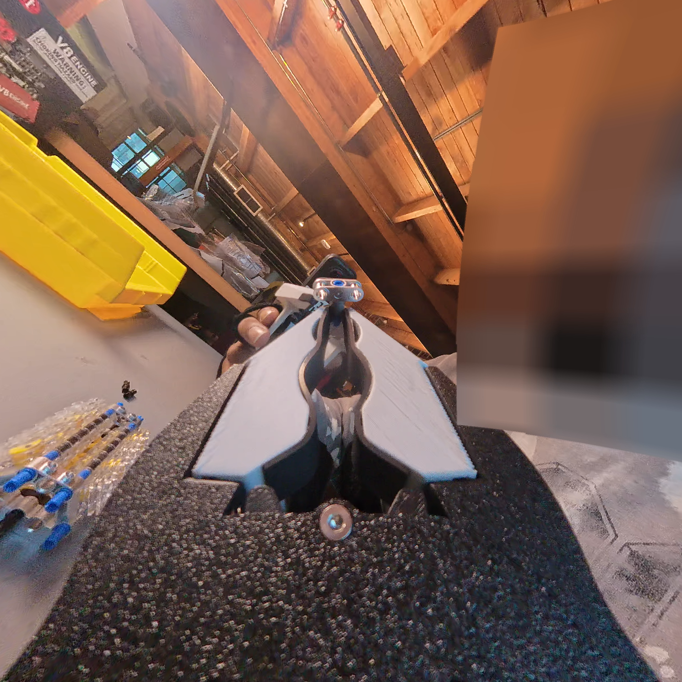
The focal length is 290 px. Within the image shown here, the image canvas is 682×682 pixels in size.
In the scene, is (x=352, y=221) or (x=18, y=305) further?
(x=352, y=221)

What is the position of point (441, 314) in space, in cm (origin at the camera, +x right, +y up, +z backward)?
(172.6, 46.0, -490.3)

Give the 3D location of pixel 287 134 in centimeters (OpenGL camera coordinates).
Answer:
(-67.8, 261.5, -362.9)

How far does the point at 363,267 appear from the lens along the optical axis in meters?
4.67

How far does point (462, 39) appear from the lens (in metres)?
2.24

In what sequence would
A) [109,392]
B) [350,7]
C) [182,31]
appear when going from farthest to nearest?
[182,31] > [350,7] > [109,392]

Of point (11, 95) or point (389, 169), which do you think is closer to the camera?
point (11, 95)

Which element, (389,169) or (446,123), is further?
(389,169)

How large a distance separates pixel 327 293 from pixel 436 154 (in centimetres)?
329.8

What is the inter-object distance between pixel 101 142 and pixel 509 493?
3.890ft

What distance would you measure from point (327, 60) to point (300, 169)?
43.77 inches

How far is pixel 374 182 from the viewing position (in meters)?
4.06

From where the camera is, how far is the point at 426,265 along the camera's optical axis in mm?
4670

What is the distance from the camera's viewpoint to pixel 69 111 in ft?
1.57

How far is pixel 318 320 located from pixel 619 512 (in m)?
0.26

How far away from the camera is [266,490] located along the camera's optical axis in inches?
2.36

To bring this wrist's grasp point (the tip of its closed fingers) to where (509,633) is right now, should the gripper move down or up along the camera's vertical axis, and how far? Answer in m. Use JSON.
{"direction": "down", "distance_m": 0.055}

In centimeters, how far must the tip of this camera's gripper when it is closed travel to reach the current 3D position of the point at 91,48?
618.7

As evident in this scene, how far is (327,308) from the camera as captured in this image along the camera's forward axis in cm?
12.9

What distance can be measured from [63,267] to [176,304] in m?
0.36

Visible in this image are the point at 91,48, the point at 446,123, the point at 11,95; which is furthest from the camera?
the point at 91,48

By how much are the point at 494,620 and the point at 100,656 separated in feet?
0.18

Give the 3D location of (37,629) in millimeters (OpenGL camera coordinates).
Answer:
(-108, -103, -102)

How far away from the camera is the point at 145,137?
191.21 inches

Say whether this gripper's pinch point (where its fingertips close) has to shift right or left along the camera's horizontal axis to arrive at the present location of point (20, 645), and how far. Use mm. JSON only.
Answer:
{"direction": "left", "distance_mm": 107}

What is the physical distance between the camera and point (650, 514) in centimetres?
19.4

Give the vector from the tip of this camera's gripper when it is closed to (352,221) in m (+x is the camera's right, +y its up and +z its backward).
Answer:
(0.172, 1.722, -3.992)
